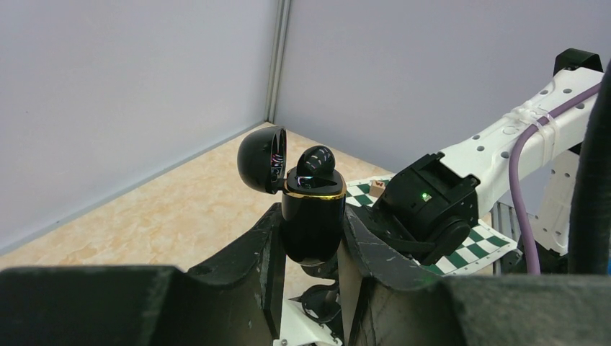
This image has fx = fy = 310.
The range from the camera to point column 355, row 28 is 83.3 centimetres.
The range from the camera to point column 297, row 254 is 11.0 centimetres.
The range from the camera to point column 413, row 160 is 91.4 centimetres.
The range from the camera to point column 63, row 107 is 48.5 centimetres.
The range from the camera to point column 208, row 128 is 82.1 centimetres.
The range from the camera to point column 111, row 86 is 54.1 centimetres.
